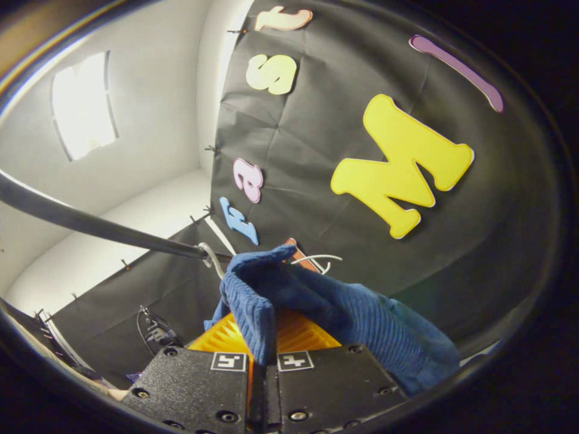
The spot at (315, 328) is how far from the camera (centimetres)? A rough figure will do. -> 9cm
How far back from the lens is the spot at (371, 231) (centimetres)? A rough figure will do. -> 53cm
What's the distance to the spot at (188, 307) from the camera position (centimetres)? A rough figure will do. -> 108cm
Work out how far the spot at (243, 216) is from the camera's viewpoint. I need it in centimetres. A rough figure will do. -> 98cm
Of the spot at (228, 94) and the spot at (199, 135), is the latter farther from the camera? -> yes
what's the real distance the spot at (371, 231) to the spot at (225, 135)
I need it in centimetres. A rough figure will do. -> 81cm
